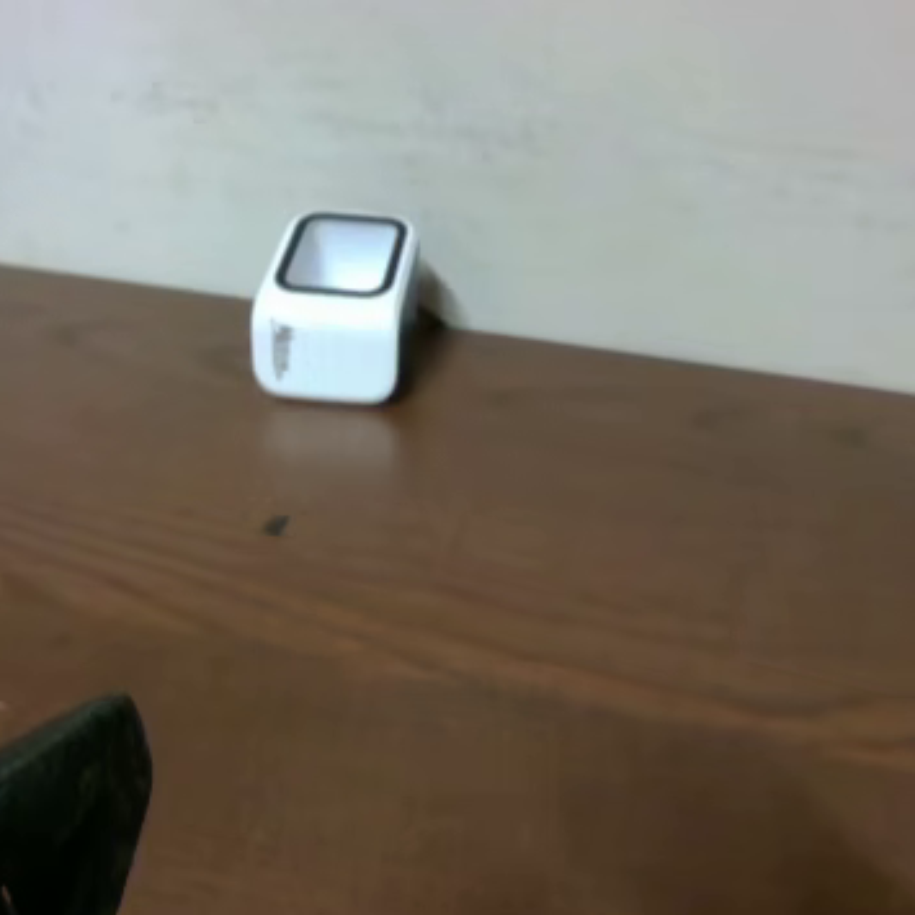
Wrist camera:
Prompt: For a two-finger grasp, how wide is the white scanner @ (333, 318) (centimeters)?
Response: 9.1 centimeters

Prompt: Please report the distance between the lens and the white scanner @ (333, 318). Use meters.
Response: 0.482 meters

